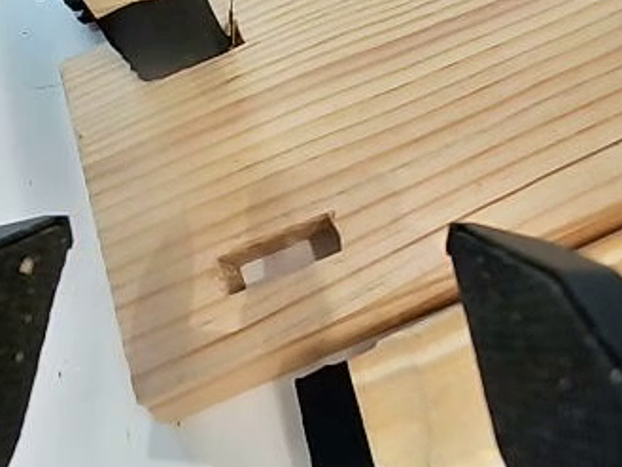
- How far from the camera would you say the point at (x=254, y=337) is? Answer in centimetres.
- approx. 15cm
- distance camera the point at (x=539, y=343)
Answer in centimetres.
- approx. 7cm
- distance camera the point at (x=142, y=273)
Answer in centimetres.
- approx. 16cm
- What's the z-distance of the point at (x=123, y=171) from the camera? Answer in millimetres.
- approx. 180mm
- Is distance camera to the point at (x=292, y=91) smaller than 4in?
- no
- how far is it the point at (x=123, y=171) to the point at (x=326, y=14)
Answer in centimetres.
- approx. 9cm
